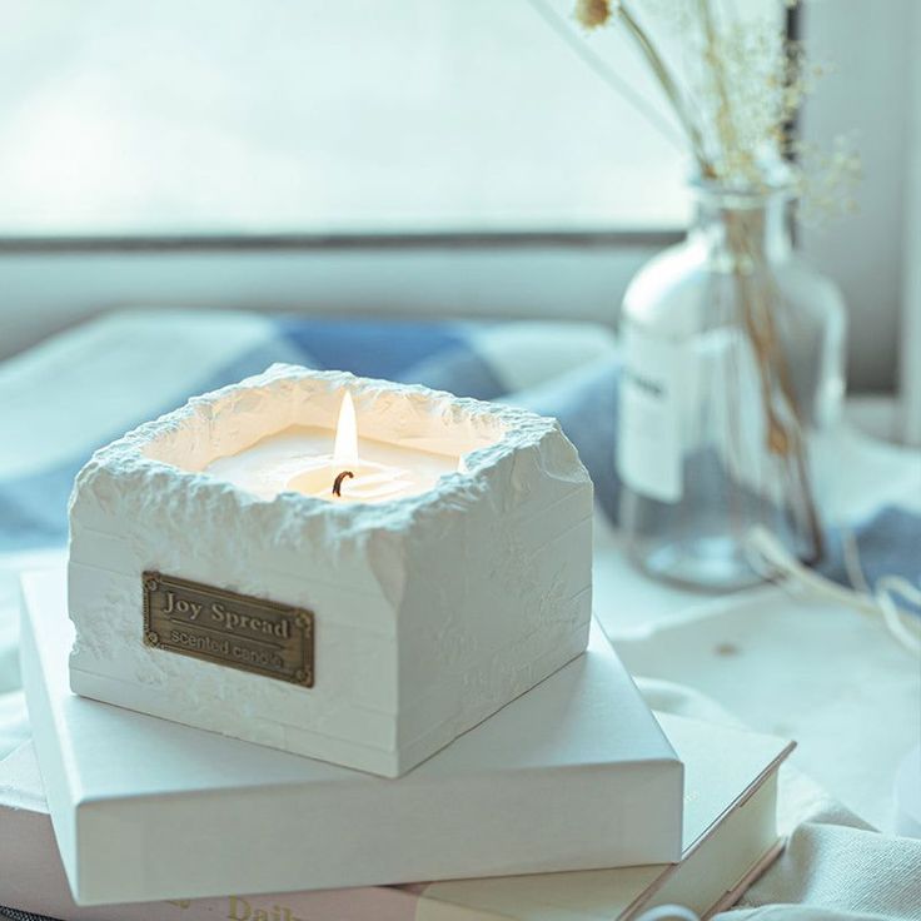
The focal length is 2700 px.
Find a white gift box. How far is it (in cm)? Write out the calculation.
Pixel: (343, 816)
Edges: (48, 786), (678, 796)
Apparent size = √((678 − 48)² + (796 − 786)²) = 630 px
Actual size ≈ 14.7 cm
Depth = focal length × actual size ÷ apparent size = 2700 × 14.7 ÷ 630 = 63.0 cm
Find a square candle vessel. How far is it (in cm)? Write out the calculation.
Pixel: (328, 572)
Edges: (69, 580), (591, 561)
Apparent size = √((591 − 69)² + (580 − 561)²) = 522 px
Actual size ≈ 12.3 cm
Depth = focal length × actual size ÷ apparent size = 2700 × 12.3 ÷ 522 = 63.6 cm
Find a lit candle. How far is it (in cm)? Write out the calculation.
Pixel: (337, 466)
Edges: (212, 463), (464, 468)
Apparent size = √((464 − 212)² + (468 − 463)²) = 252 px
Actual size ≈ 6.2 cm
Depth = focal length × actual size ÷ apparent size = 2700 × 6.2 ÷ 252 = 66.4 cm
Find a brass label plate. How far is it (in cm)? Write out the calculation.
Pixel: (228, 628)
Edges: (144, 602), (312, 655)
Apparent size = √((312 − 144)² + (655 − 602)²) = 176 px
Actual size ≈ 4.1 cm
Depth = focal length × actual size ÷ apparent size = 2700 × 4.1 ÷ 176 = 62.9 cm
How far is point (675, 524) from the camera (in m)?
0.94
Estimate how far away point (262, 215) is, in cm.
115.8
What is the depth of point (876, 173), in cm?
111.0
